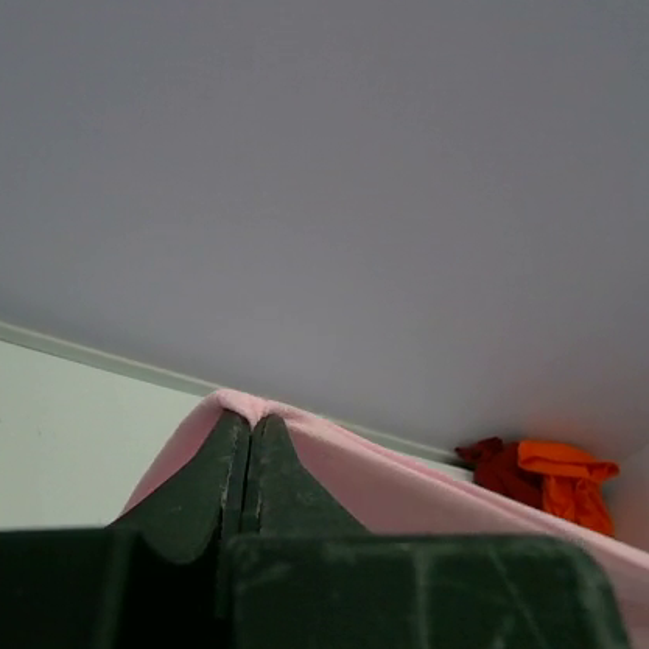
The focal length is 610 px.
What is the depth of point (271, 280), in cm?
80.9
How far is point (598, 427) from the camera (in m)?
1.030
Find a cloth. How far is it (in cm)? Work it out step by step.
Pixel: (494, 459)
Opposite edges: (460, 448), (542, 482)
Size in the image = sqrt((542 - 460)**2 + (482 - 448)**2) = 89 px
Physical size ~ 14.4 cm
Distance = focal length * physical size / size in the image = 610 * 14.4 / 89 = 98.7 cm
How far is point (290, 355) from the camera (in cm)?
90.8
